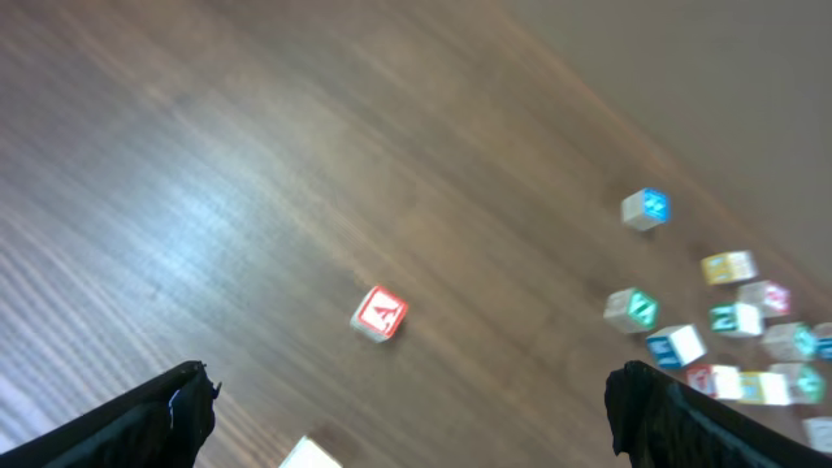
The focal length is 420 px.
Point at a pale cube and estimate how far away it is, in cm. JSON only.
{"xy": [674, 343], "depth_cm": 38.5}
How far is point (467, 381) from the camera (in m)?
0.344
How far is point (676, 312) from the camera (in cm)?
43.7
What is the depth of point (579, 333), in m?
0.392
